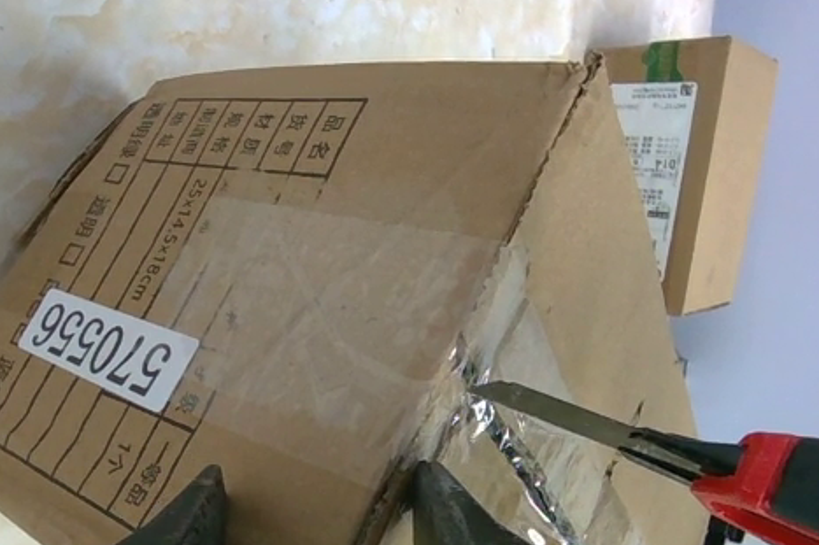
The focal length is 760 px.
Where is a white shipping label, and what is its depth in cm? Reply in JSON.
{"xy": [118, 351], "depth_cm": 18.4}
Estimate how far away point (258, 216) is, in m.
0.177
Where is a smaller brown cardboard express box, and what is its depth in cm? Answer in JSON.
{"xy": [691, 84], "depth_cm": 48.4}
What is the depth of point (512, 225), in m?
0.139
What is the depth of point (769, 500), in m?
0.119
